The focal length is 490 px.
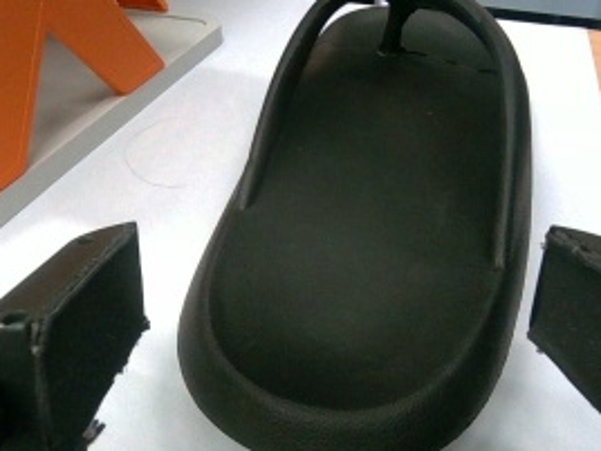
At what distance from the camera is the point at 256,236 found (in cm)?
15.3

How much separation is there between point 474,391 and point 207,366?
0.209 feet

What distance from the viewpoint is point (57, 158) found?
206mm

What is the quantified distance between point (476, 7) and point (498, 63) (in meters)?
0.039

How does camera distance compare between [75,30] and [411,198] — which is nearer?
[411,198]

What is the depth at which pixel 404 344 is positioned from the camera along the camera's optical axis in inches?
4.89

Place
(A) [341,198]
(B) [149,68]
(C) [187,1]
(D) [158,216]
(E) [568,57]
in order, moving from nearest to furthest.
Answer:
(A) [341,198] → (D) [158,216] → (B) [149,68] → (E) [568,57] → (C) [187,1]

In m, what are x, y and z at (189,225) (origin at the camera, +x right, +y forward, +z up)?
(-0.043, 0.188, 0.000)

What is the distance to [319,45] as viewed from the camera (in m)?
0.273

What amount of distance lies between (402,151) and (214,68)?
0.151 meters

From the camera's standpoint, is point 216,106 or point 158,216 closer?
point 158,216

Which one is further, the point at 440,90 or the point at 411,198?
the point at 440,90

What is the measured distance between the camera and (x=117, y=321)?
83 mm

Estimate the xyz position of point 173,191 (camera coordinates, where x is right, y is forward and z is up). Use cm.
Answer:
(-5.3, 20.3, 1.4)

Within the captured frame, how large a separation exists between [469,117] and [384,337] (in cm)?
12.7

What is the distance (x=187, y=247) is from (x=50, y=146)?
8.3 cm

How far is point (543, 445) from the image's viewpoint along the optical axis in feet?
0.415

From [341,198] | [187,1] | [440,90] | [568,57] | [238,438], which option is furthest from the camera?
[187,1]

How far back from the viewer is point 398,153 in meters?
0.192

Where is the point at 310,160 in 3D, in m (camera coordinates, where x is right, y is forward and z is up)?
(0.004, 0.185, 0.025)

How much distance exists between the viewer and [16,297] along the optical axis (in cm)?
6.7

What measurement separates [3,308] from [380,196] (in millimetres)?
128

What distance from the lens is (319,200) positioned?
0.553ft
